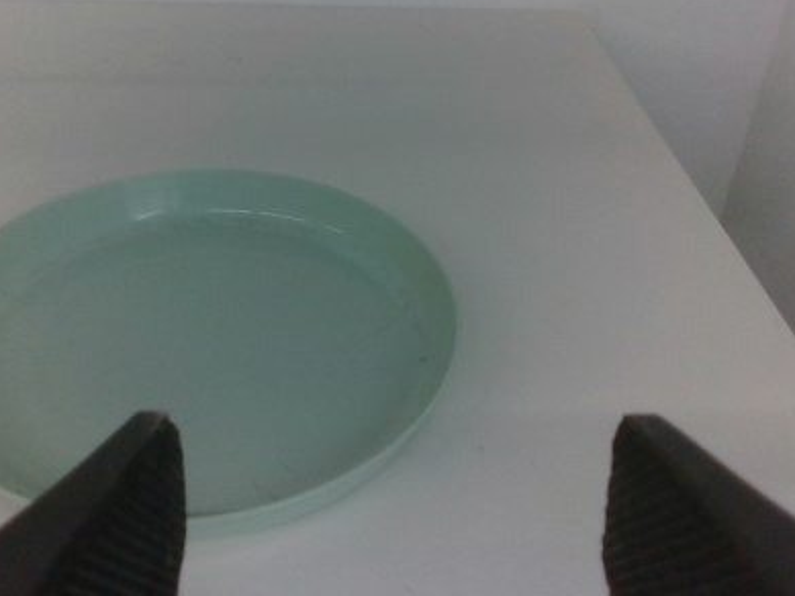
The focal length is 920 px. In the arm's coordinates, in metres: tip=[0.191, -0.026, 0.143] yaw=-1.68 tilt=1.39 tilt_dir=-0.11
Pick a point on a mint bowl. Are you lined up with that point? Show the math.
Mint bowl: pixel (191, 333)
Where the gripper would land if lowered vertically: below the picture
Gap right in the picture ≈ -0.064 m
Gap up in the picture ≈ 0.189 m
Picture right, in the arm's axes = (cos(yaw), sin(yaw)) = (cos(-1.68), sin(-1.68)) = (-0.109, -0.994)
Picture up, in the arm's axes = (-sin(yaw), cos(yaw)) = (0.994, -0.109)
Move = gap right · picture right + gap up · picture up = -0.064 · (-0.109, -0.994) + 0.189 · (0.994, -0.109) = (0.195, 0.043) m
Goal = tip + move = (0.191, -0.026) + (0.195, 0.043) = (0.386, 0.017) m
Distance to move = √(0.195² + 0.043²) = 0.200 m
Lined up (within 0.02 m)? 0.200 ≥ 0.02, so no
